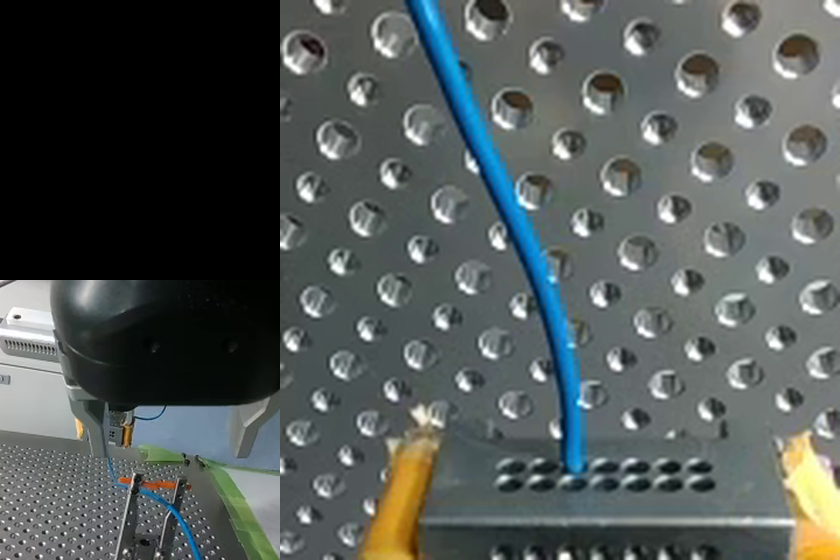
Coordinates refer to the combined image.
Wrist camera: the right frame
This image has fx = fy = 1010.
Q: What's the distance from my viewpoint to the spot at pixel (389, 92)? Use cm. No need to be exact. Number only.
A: 22
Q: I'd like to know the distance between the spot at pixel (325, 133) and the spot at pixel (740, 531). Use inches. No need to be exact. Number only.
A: 6
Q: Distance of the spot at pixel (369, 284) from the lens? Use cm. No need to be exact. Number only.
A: 25
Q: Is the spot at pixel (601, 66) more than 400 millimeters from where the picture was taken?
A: No
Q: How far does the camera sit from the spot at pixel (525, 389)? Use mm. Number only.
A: 264
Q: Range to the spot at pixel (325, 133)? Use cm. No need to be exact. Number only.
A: 23
